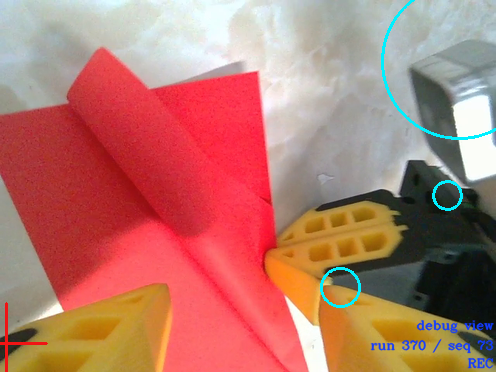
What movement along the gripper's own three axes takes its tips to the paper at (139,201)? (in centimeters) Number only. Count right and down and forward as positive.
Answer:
[-4, -2, 3]
